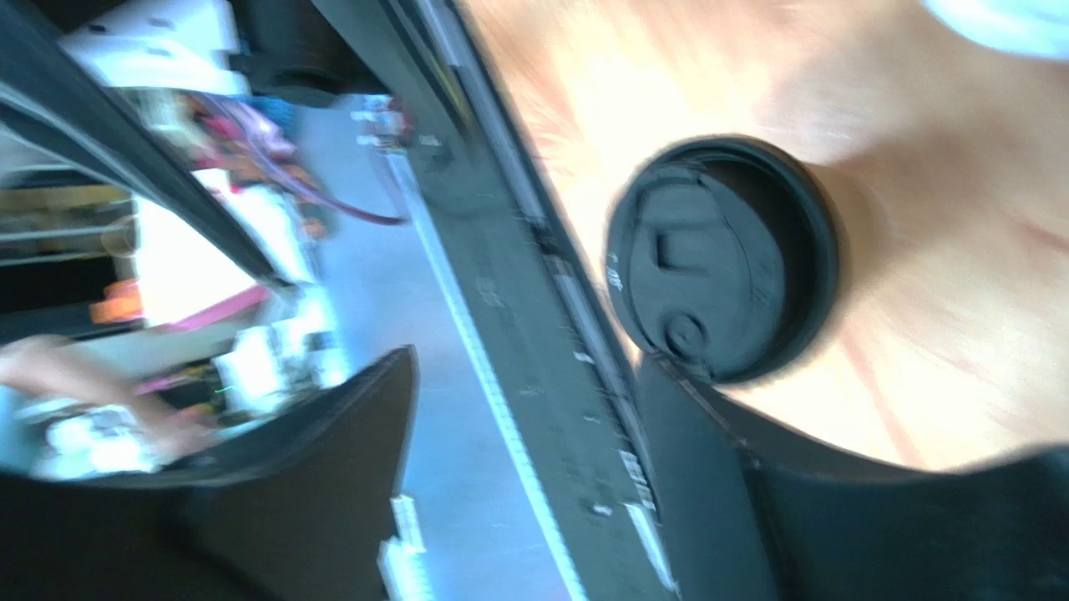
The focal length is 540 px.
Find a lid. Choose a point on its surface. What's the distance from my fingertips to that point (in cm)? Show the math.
Where the fingertips would meet: pixel (525, 360), depth ≈ 14.9 cm
Lid: pixel (721, 261), depth ≈ 17.2 cm
Ahead = object depth - fingertip depth = 17.2 - 14.9 = 2.3 cm
Right of the fingertips ≈ 6.3 cm
Down from the fingertips ≈ -2.9 cm
Straight-line distance = sqrt(ahead^2 + right^2 + down^2) = sqrt(2.3^2 + 6.3^2 + (-2.9)^2) = 7.3 cm
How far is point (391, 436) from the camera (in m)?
0.122
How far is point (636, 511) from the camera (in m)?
0.367
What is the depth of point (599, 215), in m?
0.345
